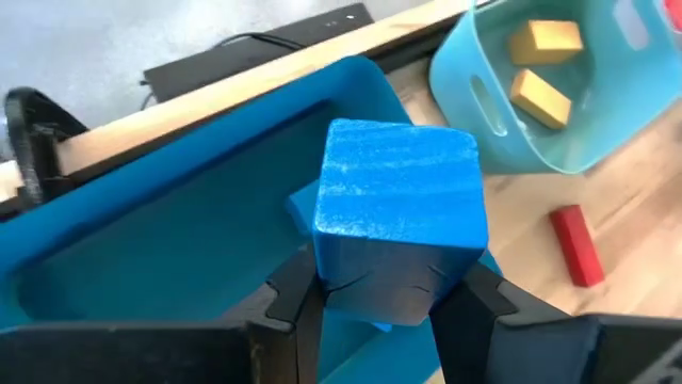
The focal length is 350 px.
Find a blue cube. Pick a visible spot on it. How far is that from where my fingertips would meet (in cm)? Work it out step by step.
Where the fingertips would meet: at (375, 255), depth ≈ 11.0 cm
Blue cube: at (401, 225), depth ≈ 6.3 cm
Ahead = object depth - fingertip depth = 6.3 - 11.0 = -4.7 cm
Right of the fingertips ≈ 0.0 cm
Down from the fingertips ≈ -1.4 cm
Straight-line distance = sqrt(ahead^2 + right^2 + down^2) = sqrt((-4.7)^2 + 0.0^2 + (-1.4)^2) = 4.9 cm
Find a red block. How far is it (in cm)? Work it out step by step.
Position in the image: (567, 218)
Edges: (563, 207), (590, 285)
Span in the image = sqrt((590 - 563)^2 + (285 - 207)^2) = 83 px
True span ≈ 7.6 cm
Depth = focal length * true span / span in the image = 350 * 7.6 / 83 = 32.0 cm
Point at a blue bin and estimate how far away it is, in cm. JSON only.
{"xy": [152, 246], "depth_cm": 22.0}
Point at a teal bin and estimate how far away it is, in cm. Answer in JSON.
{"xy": [619, 79], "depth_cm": 33.1}
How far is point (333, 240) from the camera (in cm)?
6.4
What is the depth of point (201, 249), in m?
0.229
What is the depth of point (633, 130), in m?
0.264
